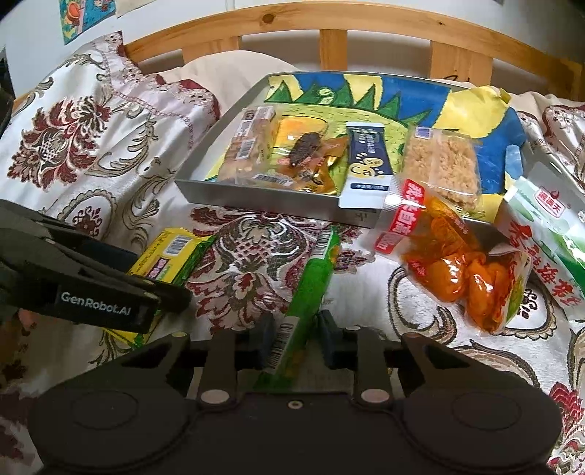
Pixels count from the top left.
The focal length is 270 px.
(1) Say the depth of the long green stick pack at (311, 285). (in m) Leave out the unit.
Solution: 0.151
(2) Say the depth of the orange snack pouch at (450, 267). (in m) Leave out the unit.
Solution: 0.152
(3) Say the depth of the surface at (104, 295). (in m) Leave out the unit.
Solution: 0.094
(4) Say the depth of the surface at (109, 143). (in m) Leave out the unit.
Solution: 0.302
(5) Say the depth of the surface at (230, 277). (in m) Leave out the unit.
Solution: 0.192
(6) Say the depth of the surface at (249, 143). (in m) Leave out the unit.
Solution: 0.260
